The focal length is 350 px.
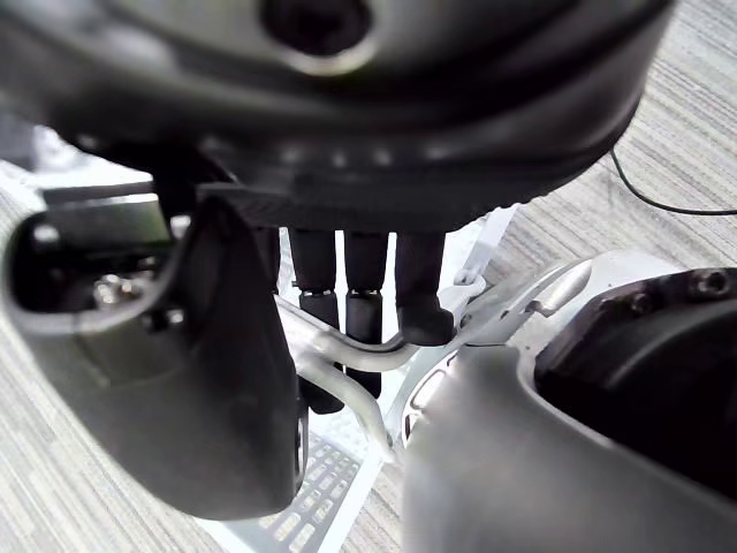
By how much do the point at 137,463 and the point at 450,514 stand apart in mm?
109

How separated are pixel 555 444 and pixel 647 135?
62.6 centimetres

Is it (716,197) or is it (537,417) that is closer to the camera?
(537,417)

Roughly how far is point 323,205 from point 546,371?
0.13 meters

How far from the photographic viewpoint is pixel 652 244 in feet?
1.76

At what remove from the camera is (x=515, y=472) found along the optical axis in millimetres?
117

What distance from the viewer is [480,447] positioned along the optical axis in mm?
134

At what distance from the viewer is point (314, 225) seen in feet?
0.23

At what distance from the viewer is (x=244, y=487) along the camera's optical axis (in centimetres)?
6.5

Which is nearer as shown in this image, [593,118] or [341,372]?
[593,118]

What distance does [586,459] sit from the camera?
10.7 cm

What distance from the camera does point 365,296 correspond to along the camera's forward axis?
0.421 feet

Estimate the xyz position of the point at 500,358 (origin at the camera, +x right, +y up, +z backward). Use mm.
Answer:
(61, -38, -170)

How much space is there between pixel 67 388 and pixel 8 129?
196 mm

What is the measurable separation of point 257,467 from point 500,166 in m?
0.07

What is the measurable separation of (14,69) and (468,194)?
6.6cm

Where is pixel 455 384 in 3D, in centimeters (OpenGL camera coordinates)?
(4.1, -5.2, -17.6)

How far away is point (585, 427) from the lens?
4.65 inches

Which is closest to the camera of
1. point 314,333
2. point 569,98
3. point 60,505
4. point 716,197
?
point 569,98

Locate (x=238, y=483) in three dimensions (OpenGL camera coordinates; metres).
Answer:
(-0.025, -0.037, -0.064)

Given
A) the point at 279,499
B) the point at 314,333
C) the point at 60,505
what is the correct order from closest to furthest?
the point at 279,499
the point at 314,333
the point at 60,505

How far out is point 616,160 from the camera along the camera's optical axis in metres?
0.55
